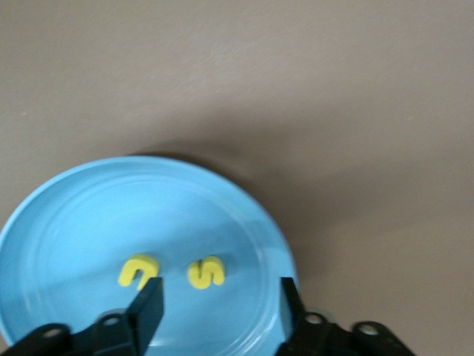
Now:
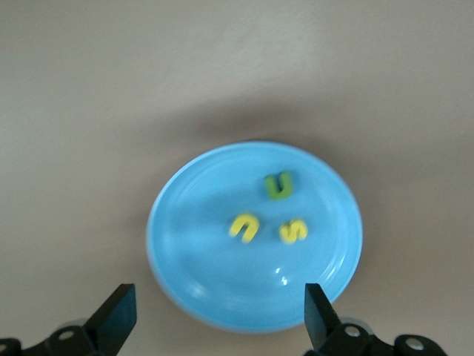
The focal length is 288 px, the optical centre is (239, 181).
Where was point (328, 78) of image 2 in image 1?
[226, 60]
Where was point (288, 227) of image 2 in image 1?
[199, 267]
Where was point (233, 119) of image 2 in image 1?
[103, 125]
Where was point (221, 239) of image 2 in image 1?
[109, 293]
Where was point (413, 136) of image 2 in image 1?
[354, 131]
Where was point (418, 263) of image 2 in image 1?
[385, 300]
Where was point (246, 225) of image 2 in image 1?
[140, 272]
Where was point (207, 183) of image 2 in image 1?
[77, 218]
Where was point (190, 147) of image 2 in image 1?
[50, 169]
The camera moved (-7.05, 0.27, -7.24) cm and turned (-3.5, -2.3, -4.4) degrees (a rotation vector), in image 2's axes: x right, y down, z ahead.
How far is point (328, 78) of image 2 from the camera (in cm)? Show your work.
In image 1: (226, 60)
Lens distortion: small
Corrected for the turn = (226, 60) rotated by (3.5, 2.3, 4.4) degrees = (248, 39)
Parallax in x = 248 − 328 = -80 px
Pixels from centre = 248 − 239 = 9 px
Depth = (focal length × move right − pixels from centre × move ahead) ÷ parallax = (288 × (-7.05) − 9 × (-7.24)) ÷ (-80) = (-2030.4 − (-65.16)) ÷ (-80) = -1965.24 ÷ (-80) = 24.6 cm
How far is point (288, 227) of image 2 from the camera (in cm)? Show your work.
In image 1: (199, 267)
Lens distortion: small
Corrected for the turn = (199, 267) rotated by (3.5, 2.3, 4.4) degrees = (206, 245)
Parallax in x = 206 − 288 = -82 px
Pixels from centre = 206 − 239 = -33 px
Depth = (focal length × move right − pixels from centre × move ahead) ÷ parallax = (288 × (-7.05) − (-33) × (-7.24)) ÷ (-82) = (-2030.4 − 238.92) ÷ (-82) = -2269.32 ÷ (-82) = 27.7 cm
